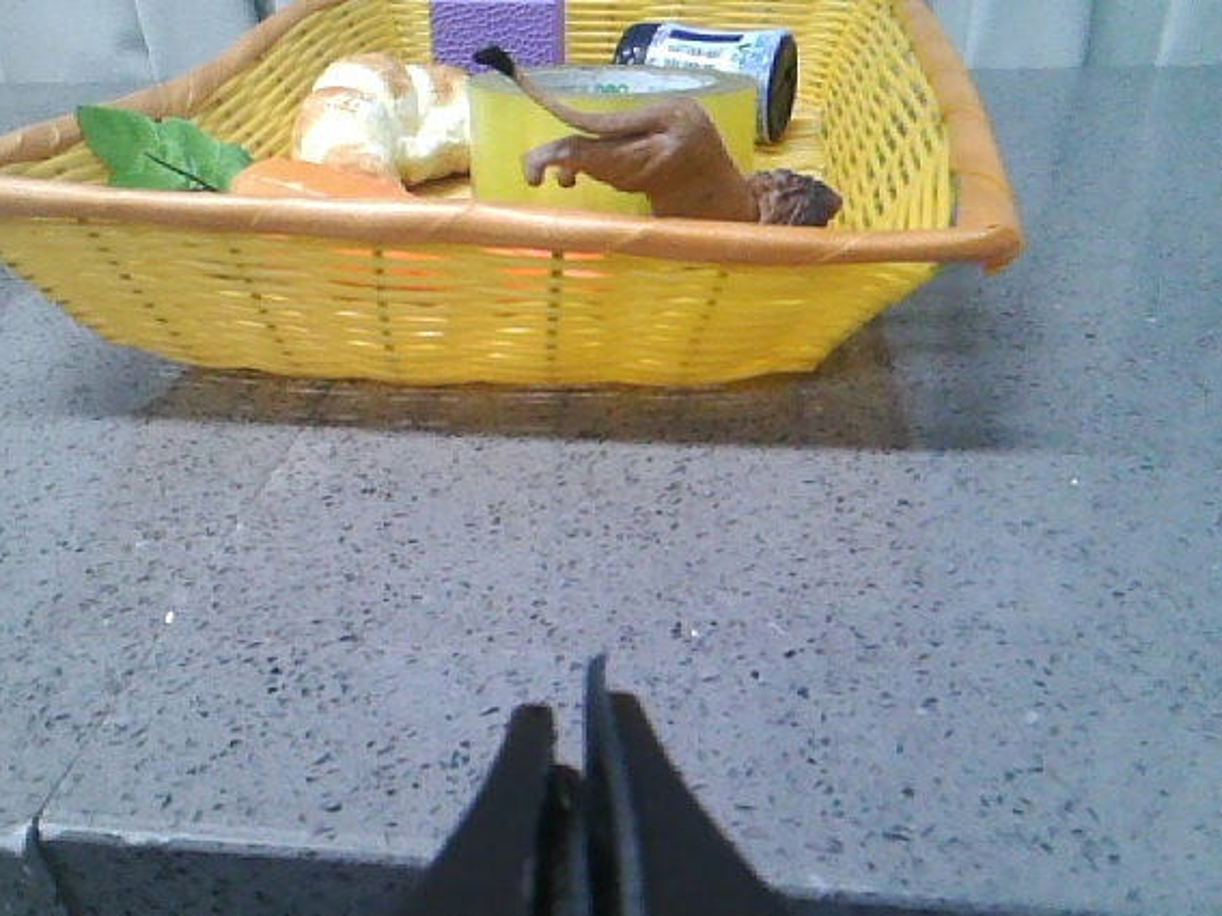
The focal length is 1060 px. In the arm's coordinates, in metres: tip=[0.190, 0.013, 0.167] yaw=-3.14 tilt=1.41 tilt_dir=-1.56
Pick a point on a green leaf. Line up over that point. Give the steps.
Green leaf: pixel (167, 147)
Where the gripper would land: below the picture
Gap right in the picture ≈ -0.139 m
Gap up in the picture ≈ 0.298 m
Picture right, in the arm's axes = (cos(yaw), sin(yaw)) = (cos(-3.14), sin(-3.14)) = (-1.000, -0.002)
Picture up, in the arm's axes = (-sin(yaw), cos(yaw)) = (0.002, -1.000)
Move = gap right · picture right + gap up · picture up = -0.139 · (-1.000, -0.002) + 0.298 · (0.002, -1.000) = (0.140, -0.298) m
Target = tip + move = (0.190, 0.013) + (0.140, -0.298) = (0.330, -0.285) m
Distance to move = √(0.140² + (-0.298)²) = 0.329 m
Lined up already (within 0.02 m)? 0.329 ≥ 0.02, so no
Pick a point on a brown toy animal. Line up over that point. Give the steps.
Brown toy animal: pixel (677, 162)
Where the gripper would land: below the picture
Gap right in the picture ≈ 0.033 m
Gap up in the picture ≈ 0.235 m
Picture right, in the arm's axes = (cos(yaw), sin(yaw)) = (cos(-3.14), sin(-3.14)) = (-1.000, -0.002)
Picture up, in the arm's axes = (-sin(yaw), cos(yaw)) = (0.002, -1.000)
Move = gap right · picture right + gap up · picture up = 0.033 · (-1.000, -0.002) + 0.235 · (0.002, -1.000) = (-0.033, -0.235) m
Target = tip + move = (0.190, 0.013) + (-0.033, -0.235) = (0.157, -0.222) m
Distance to move = √((-0.033)² + (-0.235)²) = 0.237 m
Lined up already (within 0.02 m)? 0.237 ≥ 0.02, so no
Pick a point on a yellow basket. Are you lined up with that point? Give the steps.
Yellow basket: pixel (524, 236)
Where the gripper would land: below the picture
Gap right in the picture ≈ -0.010 m
Gap up in the picture ≈ 0.167 m
Picture right, in the arm's axes = (cos(yaw), sin(yaw)) = (cos(-3.14), sin(-3.14)) = (-1.000, -0.002)
Picture up, in the arm's axes = (-sin(yaw), cos(yaw)) = (0.002, -1.000)
Move = gap right · picture right + gap up · picture up = -0.010 · (-1.000, -0.002) + 0.167 · (0.002, -1.000) = (0.010, -0.167) m
Target = tip + move = (0.190, 0.013) + (0.010, -0.167) = (0.200, -0.154) m
Distance to move = √(0.010² + (-0.167)²) = 0.167 m
Lined up (within 0.02 m)? 0.167 ≥ 0.02, so no
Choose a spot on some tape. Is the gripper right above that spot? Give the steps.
Tape: pixel (507, 162)
Where the gripper would land: below the picture
Gap right in the picture ≈ -0.021 m
Gap up in the picture ≈ 0.290 m
Picture right, in the arm's axes = (cos(yaw), sin(yaw)) = (cos(-3.14), sin(-3.14)) = (-1.000, -0.002)
Picture up, in the arm's axes = (-sin(yaw), cos(yaw)) = (0.002, -1.000)
Move = gap right · picture right + gap up · picture up = -0.021 · (-1.000, -0.002) + 0.290 · (0.002, -1.000) = (0.022, -0.290) m
Target = tip + move = (0.190, 0.013) + (0.022, -0.290) = (0.212, -0.277) m
Distance to move = √(0.022² + (-0.290)²) = 0.291 m
Lined up (within 0.02 m)? 0.291 ≥ 0.02, so no
